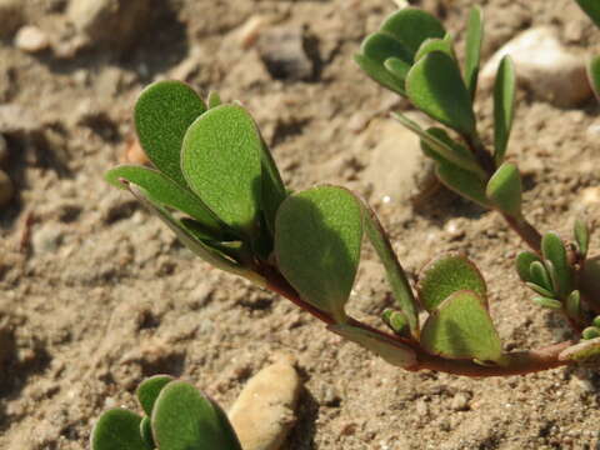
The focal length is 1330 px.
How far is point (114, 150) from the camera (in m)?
0.222
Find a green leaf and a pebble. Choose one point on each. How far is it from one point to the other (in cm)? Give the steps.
Green leaf: pixel (320, 245), depth ≈ 15.0 cm
Pebble: pixel (544, 68), depth ≈ 20.9 cm
Offset in the image plane ≈ 4.5 cm
Depth offset = 20.9 − 15.0 = 5.9 cm
Total distance = √(offset in the image plane² + depth offset²) = √(4.5² + 5.9²) = 7.4 cm
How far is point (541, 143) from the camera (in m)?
0.206
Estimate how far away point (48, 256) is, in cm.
20.6
